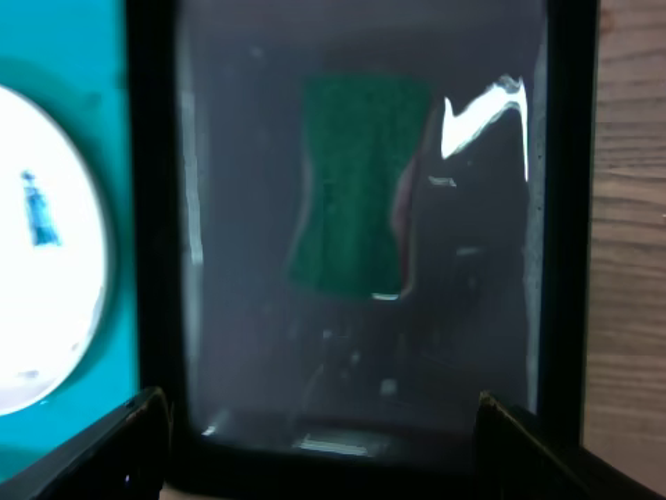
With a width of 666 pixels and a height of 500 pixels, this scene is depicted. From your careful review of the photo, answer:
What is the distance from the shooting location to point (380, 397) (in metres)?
0.222

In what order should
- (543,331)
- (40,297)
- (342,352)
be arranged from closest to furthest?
(543,331) < (342,352) < (40,297)

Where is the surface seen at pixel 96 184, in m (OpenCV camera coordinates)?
(-0.130, -0.036, 0.241)

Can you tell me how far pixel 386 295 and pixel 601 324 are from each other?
9.5 cm

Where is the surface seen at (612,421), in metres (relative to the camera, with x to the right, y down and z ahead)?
(0.126, 0.077, 0.205)

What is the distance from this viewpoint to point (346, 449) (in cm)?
22.9

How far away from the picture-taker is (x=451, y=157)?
20.5cm

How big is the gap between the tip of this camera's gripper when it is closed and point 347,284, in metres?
0.123

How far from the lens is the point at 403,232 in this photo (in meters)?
0.207

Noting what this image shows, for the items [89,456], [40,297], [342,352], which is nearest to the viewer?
[89,456]

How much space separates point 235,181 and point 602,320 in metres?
0.183

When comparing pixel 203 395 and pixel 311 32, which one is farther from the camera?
pixel 203 395

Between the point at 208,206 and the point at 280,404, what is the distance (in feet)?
0.358

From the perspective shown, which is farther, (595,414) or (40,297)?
(40,297)

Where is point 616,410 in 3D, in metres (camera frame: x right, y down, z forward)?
(0.127, 0.072, 0.204)

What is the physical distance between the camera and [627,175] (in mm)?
195

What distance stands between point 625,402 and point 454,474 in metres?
0.084

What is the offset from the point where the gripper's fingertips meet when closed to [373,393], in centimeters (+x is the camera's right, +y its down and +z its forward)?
(2.3, 3.6, 12.8)

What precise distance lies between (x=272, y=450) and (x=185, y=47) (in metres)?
0.212

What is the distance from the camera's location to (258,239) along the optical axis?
22.6 cm

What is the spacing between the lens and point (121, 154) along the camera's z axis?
0.785ft

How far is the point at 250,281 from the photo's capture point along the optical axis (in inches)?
9.01

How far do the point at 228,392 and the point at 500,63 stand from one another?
0.207 metres

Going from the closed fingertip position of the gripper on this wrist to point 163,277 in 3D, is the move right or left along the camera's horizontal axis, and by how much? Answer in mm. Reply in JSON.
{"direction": "left", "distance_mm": 82}

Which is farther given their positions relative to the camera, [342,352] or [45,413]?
[45,413]

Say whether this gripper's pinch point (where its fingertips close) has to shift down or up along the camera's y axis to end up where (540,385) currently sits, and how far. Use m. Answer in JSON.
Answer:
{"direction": "down", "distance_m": 0.027}

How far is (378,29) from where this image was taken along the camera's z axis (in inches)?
8.11
